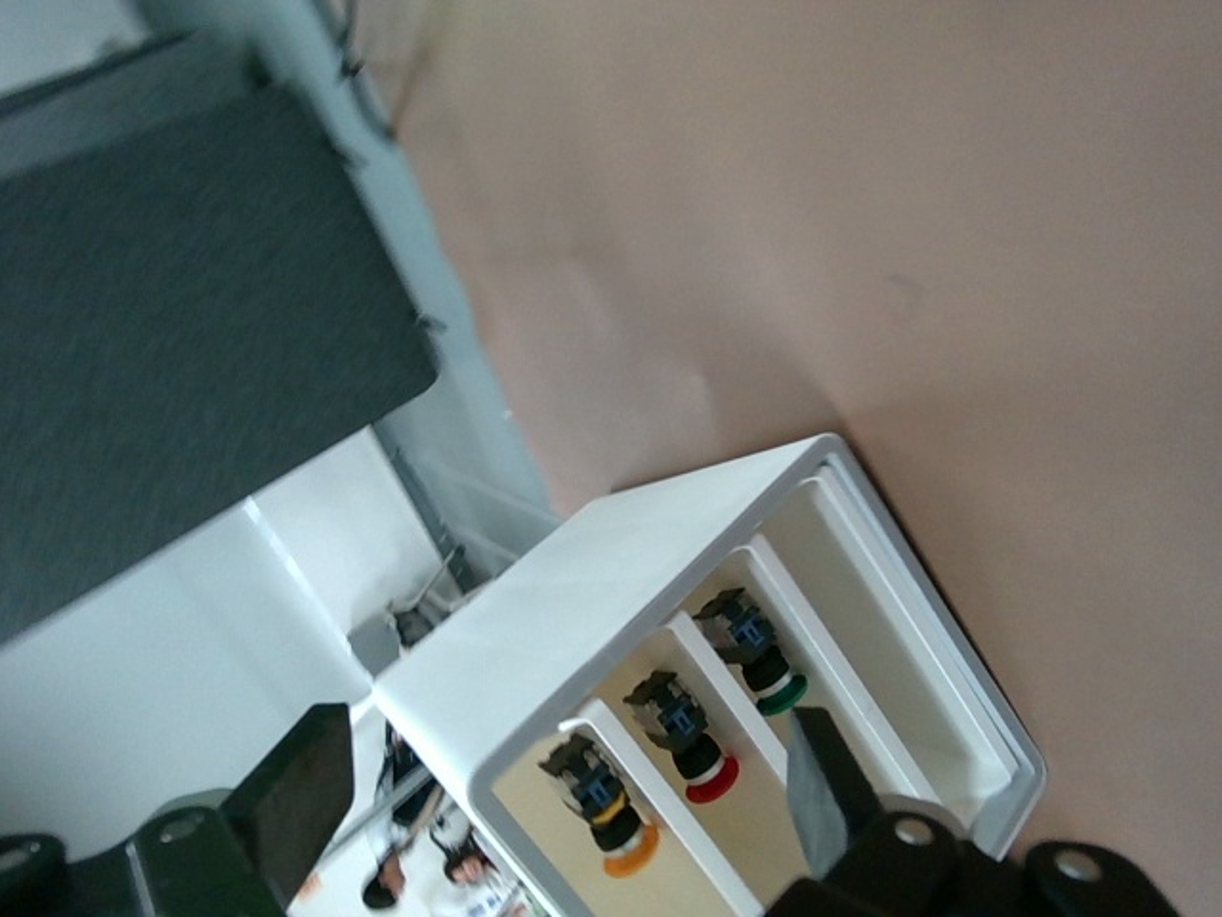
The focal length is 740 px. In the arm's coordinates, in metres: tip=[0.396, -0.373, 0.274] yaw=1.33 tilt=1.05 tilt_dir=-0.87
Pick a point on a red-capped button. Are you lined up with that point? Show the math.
Red-capped button: pixel (697, 765)
Going straight down, the gripper lands at: (1089, 241)
Gap right in the picture ≈ -0.029 m
Gap up in the picture ≈ -0.298 m
Picture right, in the arm's axes = (cos(yaw), sin(yaw)) = (cos(1.33), sin(1.33)) = (0.238, 0.971)
Picture up, in the arm's axes = (-sin(yaw), cos(yaw)) = (-0.971, 0.238)
Move = gap right × picture right + gap up × picture up = -0.029 × (0.238, 0.971) + (-0.298) × (-0.971, 0.238) = (0.282, -0.099) m
Goal = tip + move = (0.396, -0.373) + (0.282, -0.099) = (0.678, -0.472) m
Length of the move = √(0.282² + (-0.099)²) = 0.299 m
Lined up (within 0.02 m)? 0.299 ≥ 0.02, so no
